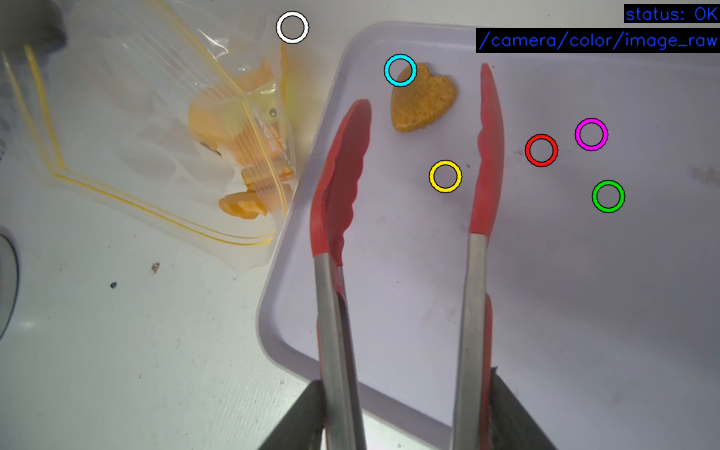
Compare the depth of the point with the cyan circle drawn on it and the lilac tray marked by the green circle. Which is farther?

The point with the cyan circle drawn on it

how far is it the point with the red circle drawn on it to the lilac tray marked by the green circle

5.1 centimeters

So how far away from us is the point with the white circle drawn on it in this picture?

28.5 centimeters

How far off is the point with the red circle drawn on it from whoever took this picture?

18.7 centimeters

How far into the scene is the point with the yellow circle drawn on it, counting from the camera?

20.4 centimeters

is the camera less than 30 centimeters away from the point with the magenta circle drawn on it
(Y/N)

Y

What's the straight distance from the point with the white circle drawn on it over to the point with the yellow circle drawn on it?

21.6 centimeters

